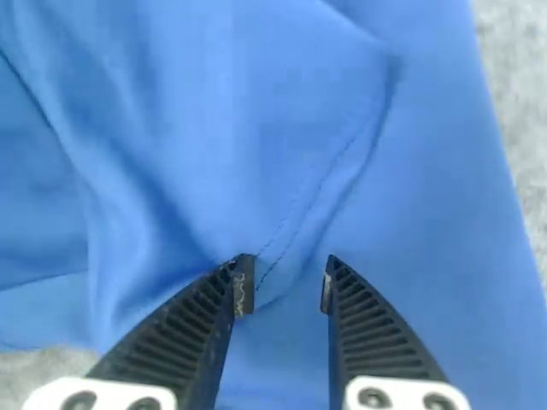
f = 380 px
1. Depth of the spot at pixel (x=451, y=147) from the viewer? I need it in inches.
That's 4.9 inches.
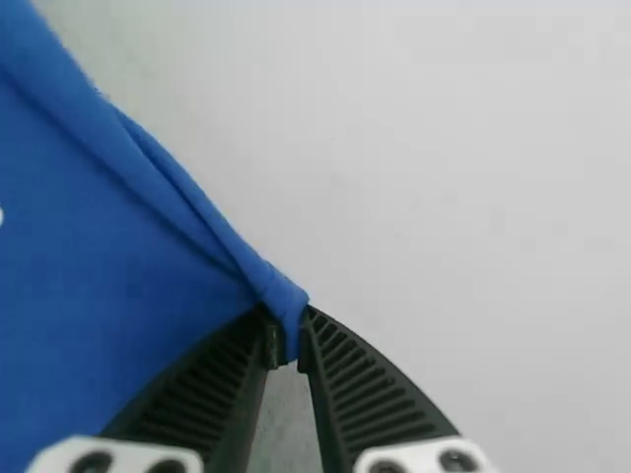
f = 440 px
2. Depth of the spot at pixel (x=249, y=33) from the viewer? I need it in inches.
That's 9.9 inches.
